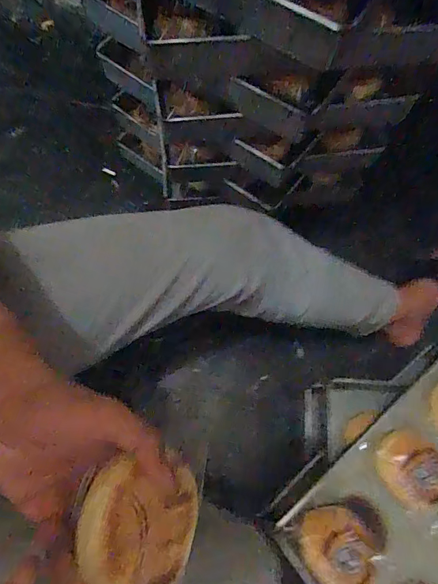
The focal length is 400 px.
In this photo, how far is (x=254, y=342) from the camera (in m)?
0.82

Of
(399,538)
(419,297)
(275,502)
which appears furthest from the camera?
(419,297)

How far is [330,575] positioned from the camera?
0.50 m

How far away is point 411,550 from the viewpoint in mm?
534

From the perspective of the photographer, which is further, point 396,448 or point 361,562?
point 396,448

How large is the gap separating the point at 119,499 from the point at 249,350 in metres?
0.56

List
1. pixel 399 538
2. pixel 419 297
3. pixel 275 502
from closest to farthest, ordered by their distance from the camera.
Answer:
pixel 399 538 → pixel 275 502 → pixel 419 297

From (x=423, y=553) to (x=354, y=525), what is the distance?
0.10 metres

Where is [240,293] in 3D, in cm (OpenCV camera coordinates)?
(2.9, 0.1, 56.3)

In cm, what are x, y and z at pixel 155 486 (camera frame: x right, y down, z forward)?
(-4.3, 12.9, 27.6)

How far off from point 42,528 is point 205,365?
0.53m

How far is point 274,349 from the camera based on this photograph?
0.81m

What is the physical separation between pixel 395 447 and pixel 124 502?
42.2 cm

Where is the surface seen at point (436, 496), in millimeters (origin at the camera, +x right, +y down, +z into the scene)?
(278, 260, 533)

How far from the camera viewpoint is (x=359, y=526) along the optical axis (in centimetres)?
52.9

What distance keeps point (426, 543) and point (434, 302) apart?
1.305ft

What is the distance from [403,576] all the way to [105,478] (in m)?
0.46

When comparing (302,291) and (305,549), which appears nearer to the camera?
(305,549)

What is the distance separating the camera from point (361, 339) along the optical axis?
795 mm

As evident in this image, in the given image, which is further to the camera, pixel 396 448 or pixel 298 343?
pixel 298 343

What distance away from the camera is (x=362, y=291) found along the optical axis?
2.070 feet

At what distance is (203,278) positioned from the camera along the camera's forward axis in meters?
0.52

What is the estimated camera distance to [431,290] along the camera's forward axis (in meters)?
0.75
